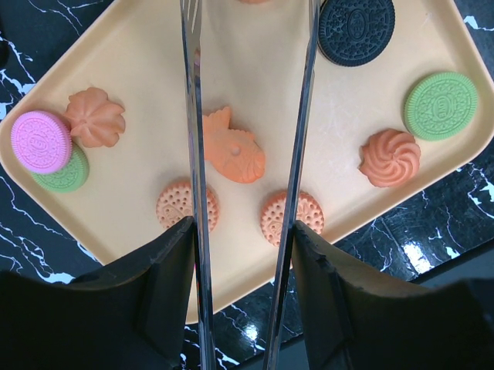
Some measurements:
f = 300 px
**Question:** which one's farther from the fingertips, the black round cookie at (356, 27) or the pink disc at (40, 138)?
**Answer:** The pink disc

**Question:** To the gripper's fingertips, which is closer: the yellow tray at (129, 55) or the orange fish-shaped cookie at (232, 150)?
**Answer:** The orange fish-shaped cookie

